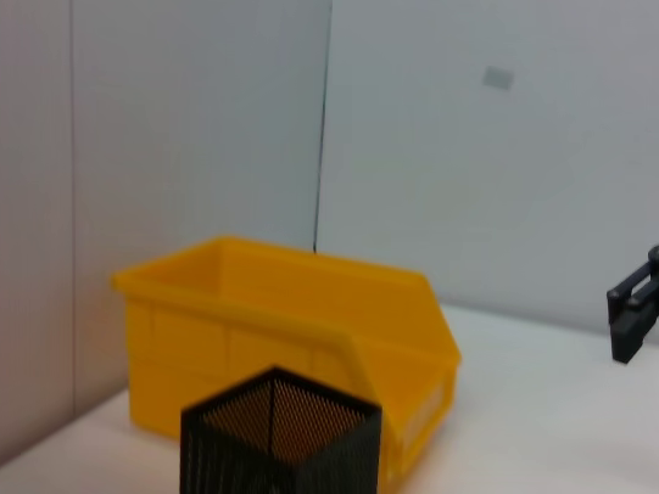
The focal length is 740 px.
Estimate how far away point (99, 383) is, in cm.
59.2
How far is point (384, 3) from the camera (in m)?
0.839
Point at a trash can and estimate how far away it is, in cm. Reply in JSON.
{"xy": [290, 318], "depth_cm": 46.5}
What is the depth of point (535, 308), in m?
0.821
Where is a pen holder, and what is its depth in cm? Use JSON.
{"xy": [279, 434], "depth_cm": 40.9}
